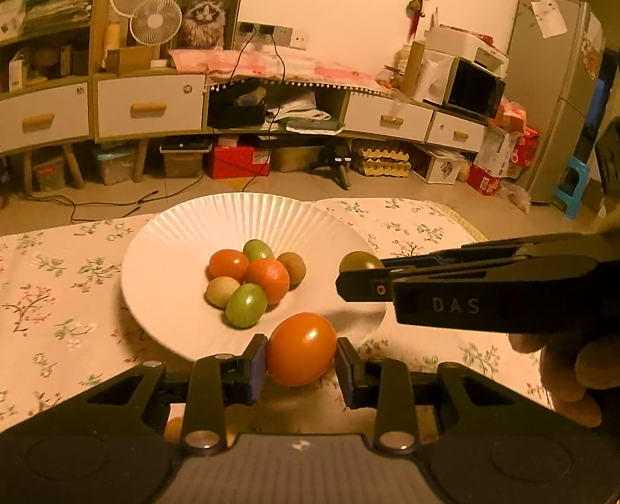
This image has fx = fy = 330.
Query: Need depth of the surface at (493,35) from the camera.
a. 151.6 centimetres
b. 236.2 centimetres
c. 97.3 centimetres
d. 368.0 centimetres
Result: a. 151.6 centimetres
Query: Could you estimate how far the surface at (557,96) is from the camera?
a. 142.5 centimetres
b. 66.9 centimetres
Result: a. 142.5 centimetres
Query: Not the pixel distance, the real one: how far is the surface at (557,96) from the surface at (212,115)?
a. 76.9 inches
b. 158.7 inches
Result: a. 76.9 inches
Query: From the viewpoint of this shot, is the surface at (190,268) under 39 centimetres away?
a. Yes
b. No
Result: a. Yes
